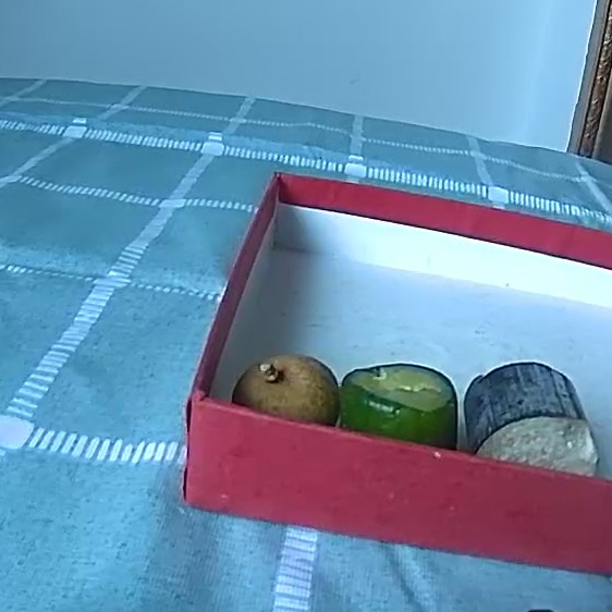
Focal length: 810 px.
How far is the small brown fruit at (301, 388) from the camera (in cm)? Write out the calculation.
Actual span: about 2.6 cm
Endpoints: (242, 375), (338, 396)
Span in pixels = sqrt((338 - 242)^2 + (396 - 375)^2) = 98 px
Distance from the camera = focal length * actual span / span in pixels = 810 * 2.6 / 98 = 21.5 cm
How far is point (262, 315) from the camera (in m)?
0.29
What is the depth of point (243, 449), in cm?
19.3
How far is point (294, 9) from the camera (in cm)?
76.6
